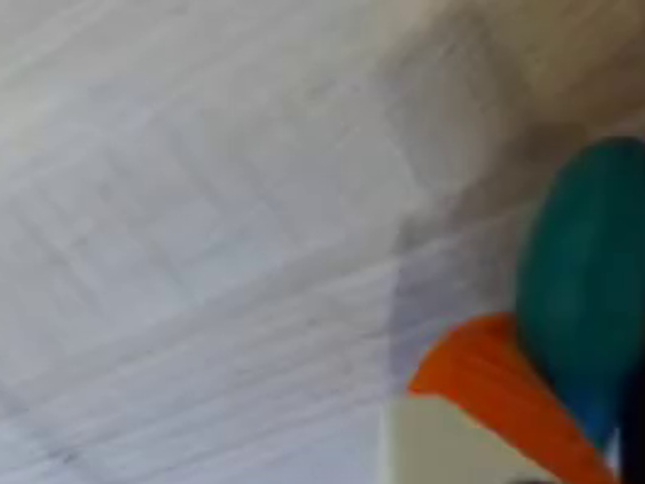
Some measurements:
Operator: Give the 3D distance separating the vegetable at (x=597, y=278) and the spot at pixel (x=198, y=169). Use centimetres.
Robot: 9.8
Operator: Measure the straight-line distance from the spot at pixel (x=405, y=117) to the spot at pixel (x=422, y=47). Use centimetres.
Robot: 1.6
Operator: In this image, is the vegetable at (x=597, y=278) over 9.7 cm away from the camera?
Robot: yes
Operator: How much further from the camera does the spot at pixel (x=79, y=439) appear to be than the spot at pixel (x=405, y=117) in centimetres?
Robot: 5.0
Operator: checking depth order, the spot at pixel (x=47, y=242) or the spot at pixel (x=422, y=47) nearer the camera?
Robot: spot at pixel (x=422, y=47)
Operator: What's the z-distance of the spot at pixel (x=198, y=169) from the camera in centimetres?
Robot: 21.8
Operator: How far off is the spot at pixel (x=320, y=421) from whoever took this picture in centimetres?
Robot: 23.8
